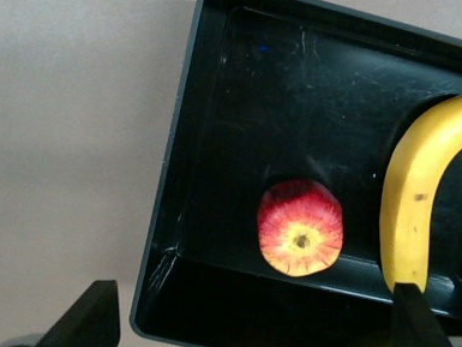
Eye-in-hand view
the small red apple at column 298, row 215 left or right of hand:
right
tool-frame up/down offset to the banana at column 457, row 120:
up 5.4 cm
the banana at column 457, row 120 range from camera:
34.9 cm
the banana at column 457, row 120 left/right of gripper:
right
jaw tips to the small red apple at column 298, row 215 forward along the tool axis:
16.9 cm
